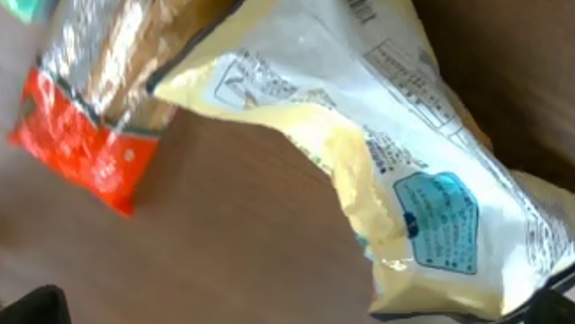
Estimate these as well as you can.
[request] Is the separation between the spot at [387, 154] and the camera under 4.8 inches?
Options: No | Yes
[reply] No
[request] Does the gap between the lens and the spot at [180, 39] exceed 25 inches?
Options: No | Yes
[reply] No
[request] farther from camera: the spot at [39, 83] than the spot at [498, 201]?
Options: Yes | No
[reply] Yes
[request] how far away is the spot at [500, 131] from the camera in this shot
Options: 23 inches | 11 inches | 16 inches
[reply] 11 inches
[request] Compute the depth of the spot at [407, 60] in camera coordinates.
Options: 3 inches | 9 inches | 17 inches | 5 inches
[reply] 9 inches
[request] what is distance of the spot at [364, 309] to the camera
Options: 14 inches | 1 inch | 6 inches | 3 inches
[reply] 14 inches
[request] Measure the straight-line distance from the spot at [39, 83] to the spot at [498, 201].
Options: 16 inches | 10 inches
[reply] 10 inches
